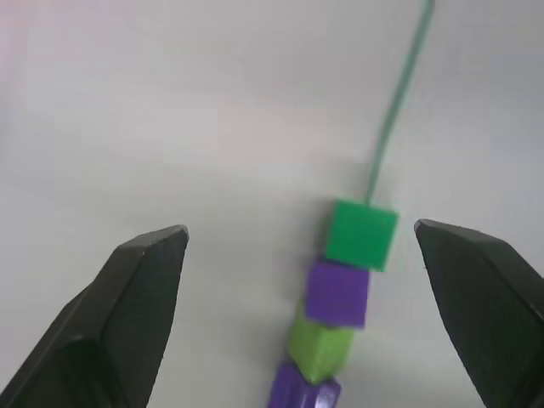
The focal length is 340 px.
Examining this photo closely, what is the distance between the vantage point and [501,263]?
0.222 feet

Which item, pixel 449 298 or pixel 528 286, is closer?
pixel 528 286

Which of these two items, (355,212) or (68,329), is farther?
(355,212)

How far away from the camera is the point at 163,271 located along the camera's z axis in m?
0.083

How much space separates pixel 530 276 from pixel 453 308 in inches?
0.87

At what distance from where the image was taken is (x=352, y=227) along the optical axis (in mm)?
151

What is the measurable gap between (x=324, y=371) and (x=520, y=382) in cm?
11.1

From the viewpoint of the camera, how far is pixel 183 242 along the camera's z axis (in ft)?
0.329

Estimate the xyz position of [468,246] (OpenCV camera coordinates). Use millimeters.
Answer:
(44, 10, 75)

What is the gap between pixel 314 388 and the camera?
16.1 cm

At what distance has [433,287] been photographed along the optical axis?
0.093m

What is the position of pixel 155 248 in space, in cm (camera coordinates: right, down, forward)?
(-2.7, 1.0, 7.7)

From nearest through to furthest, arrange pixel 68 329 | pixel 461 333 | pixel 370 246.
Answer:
pixel 68 329
pixel 461 333
pixel 370 246

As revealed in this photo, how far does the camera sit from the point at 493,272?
0.067 metres

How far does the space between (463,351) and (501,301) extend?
0.063ft

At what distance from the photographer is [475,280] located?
0.074 metres

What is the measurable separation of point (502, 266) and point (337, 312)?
0.094 m

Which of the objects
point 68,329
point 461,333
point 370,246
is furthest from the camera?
point 370,246

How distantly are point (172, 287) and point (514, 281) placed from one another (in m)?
0.079

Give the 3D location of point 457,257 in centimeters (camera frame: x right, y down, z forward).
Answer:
(4.4, 1.3, 8.0)

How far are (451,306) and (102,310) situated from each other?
3.13 inches

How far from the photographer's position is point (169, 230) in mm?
98

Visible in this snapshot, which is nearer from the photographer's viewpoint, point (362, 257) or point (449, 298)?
point (449, 298)
